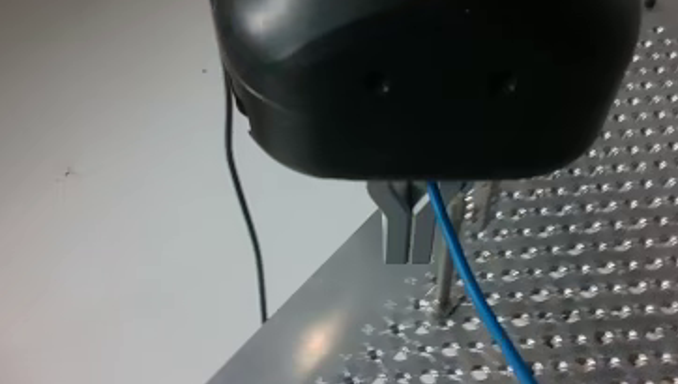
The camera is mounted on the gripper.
* **the spot at (347, 360) depth value:** 316 mm
* **nearer of the spot at (105, 242) and the spot at (87, 8):** the spot at (105, 242)
* **far object the spot at (457, 334) vs the spot at (79, 212):** the spot at (79, 212)
* **farther of the spot at (94, 206) and the spot at (491, 289):** the spot at (94, 206)
* **3D dist the spot at (347, 360) to the spot at (457, 334):** 64 mm
* **the spot at (79, 212)–the spot at (491, 289) distance:** 1117 mm
* **straight-line distance the spot at (87, 8) to the spot at (94, 206):** 692 mm
